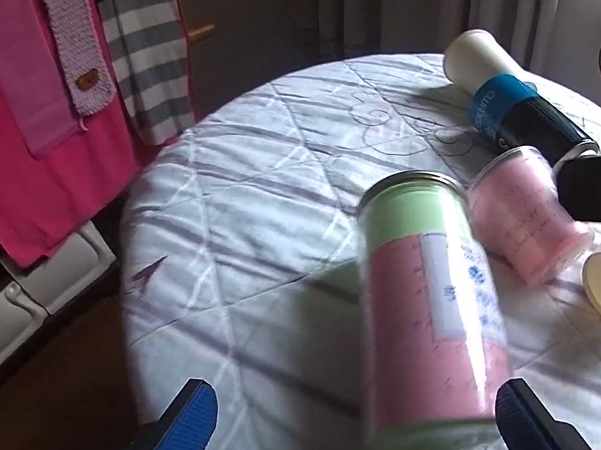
Prompt: Hey, can you tell me if the green-and-pink jar is narrower than 3 centimetres? (yes/no)
Response: No

Prompt: Should the green-and-pink jar be moved right or left so that it lands in the horizontal middle of the photo?
Response: Left

